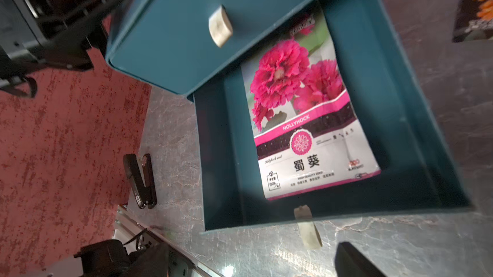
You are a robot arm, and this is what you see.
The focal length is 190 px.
Q: Along the viewing direction, how far away is the pink-flowered seed bag seen at (310, 119)?
(a) 7 in
(b) 12 in
A: a
Q: lateral offset of the drawer seen at (409, 125) from the gripper fingers?
(a) 5 in to the left
(b) 5 in to the right
A: b
Q: I'd like the distance from the camera to the drawer seen at (409, 125).
(a) 6 in
(b) 3 in
A: a
Q: Estimate how far the pink-flowered seed bag seen at (310, 119) sits to the left or right of the gripper tips.
(a) 2 in to the left
(b) 2 in to the right
A: b
Q: In the wrist-mounted camera's picture, how far above or below the tool's aim does the pink-flowered seed bag seen at (310, 119) appear?
(a) 1 in up
(b) 1 in down
A: a
